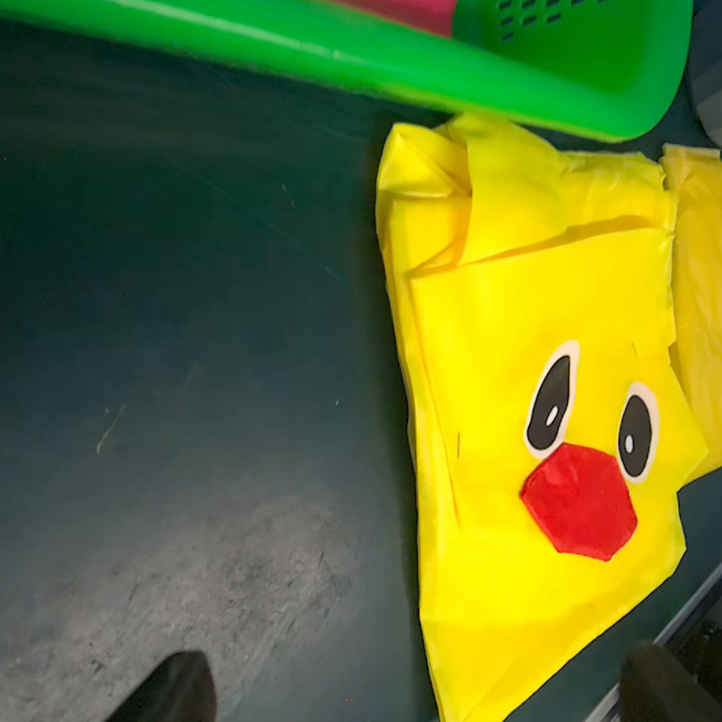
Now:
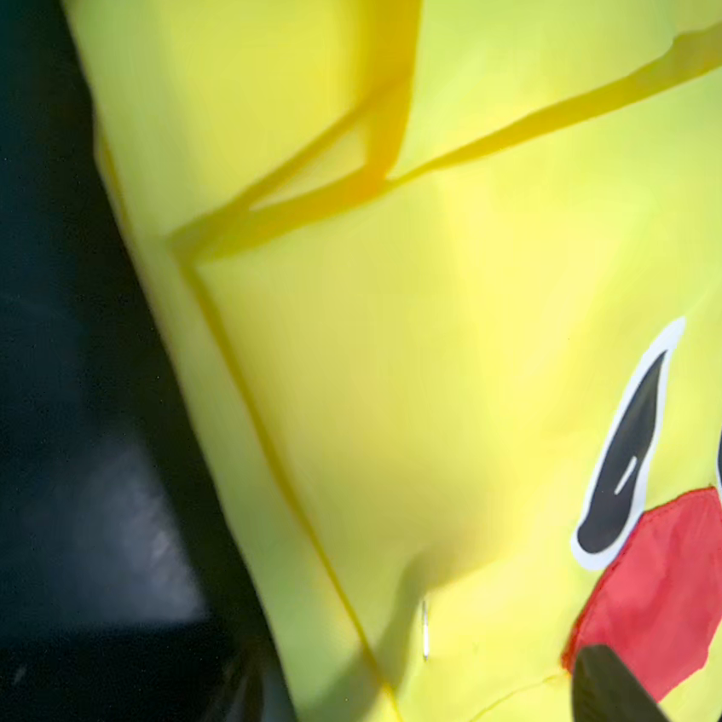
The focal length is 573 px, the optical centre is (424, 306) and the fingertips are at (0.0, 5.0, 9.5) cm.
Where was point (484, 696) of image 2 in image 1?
[482, 488]
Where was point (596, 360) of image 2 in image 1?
[530, 346]
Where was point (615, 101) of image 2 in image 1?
[538, 248]
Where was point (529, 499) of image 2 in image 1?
[498, 400]
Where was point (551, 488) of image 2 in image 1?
[509, 399]
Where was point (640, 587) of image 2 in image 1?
[562, 482]
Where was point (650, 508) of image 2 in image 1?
[568, 442]
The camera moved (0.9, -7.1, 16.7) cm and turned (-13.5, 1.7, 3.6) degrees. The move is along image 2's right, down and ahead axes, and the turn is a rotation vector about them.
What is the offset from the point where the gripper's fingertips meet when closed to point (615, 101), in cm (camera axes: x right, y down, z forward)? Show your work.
Match in image 1: (538, 248)
Lens distortion: small
Corrected for the turn = (538, 248) rotated by (13.5, -1.7, -3.6) degrees = (518, 99)
Shift in x = 518 - 615 = -97 px
Pixels from centre = 518 - 424 = 94 px
Depth = (focal length · move right - pixels from centre · move ahead) / shift = (573 · 0.9 - 94 · 16.7) / (-97) = (515.7 - 1569.8) / (-97) = -1054.1 / (-97) = 10.9 cm
Right of the camera ≈ 3.6 cm
Down from the camera ≈ -3.6 cm
From the fingertips = (right, down, depth) - fingertips = (3.6, -3.6, 10.9) - (0.0, 5.0, 9.5) = (3.6, -8.6, 1.4) cm
Is that point where the fingertips would close? no
